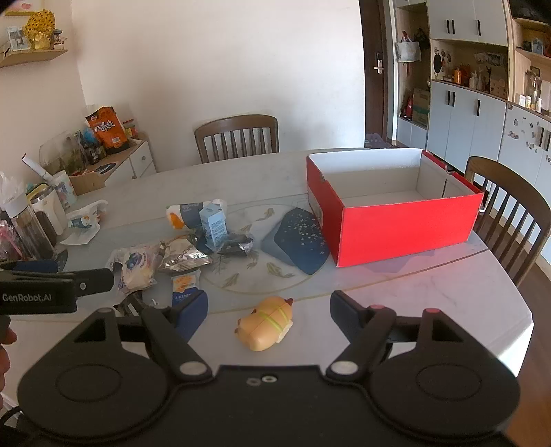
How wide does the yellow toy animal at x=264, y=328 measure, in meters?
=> 0.048
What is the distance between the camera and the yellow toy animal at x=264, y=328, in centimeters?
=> 26.4
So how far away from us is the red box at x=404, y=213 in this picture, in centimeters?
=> 32.4
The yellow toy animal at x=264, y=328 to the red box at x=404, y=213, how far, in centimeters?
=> 24.2
